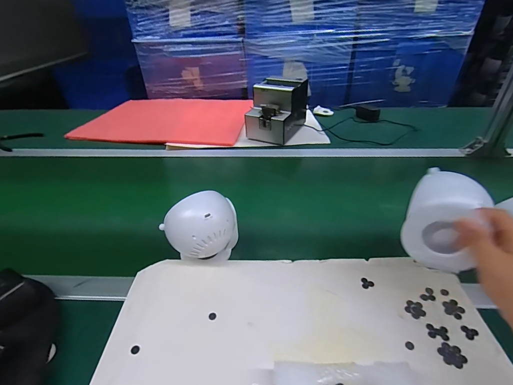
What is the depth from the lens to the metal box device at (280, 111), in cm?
85.9
